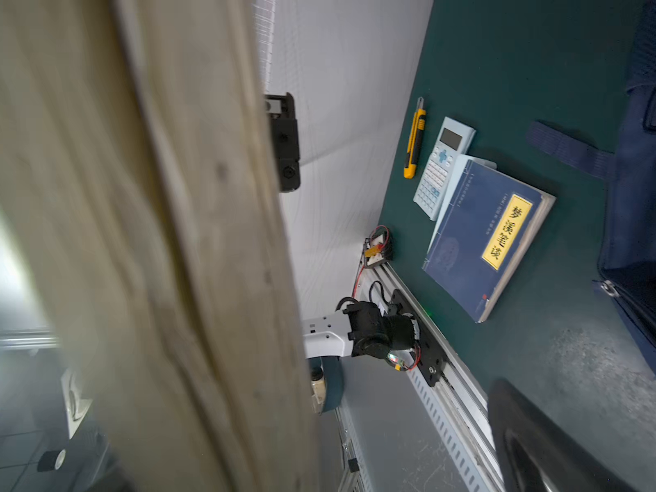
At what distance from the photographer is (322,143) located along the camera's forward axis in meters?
0.676

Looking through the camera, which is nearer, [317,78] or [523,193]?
[523,193]

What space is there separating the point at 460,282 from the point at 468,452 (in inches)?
9.31

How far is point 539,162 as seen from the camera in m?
0.326

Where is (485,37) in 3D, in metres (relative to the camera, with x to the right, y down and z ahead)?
(0.264, -0.329, 0.429)

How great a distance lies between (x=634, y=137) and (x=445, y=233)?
0.265m

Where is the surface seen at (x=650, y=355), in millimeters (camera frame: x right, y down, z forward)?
(244, 78, 186)

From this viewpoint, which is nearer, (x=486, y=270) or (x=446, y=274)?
(x=486, y=270)

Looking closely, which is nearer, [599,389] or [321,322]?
[599,389]

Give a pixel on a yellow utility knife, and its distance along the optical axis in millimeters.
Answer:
(415, 136), 581 millimeters

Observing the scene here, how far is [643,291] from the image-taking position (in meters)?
0.182

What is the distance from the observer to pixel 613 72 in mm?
253

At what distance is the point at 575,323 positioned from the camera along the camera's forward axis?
0.276m

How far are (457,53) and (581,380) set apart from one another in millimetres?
526

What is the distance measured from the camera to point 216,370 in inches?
2.65

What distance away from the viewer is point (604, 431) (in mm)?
246

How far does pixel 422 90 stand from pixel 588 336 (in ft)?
1.764

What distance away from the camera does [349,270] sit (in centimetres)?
85.5
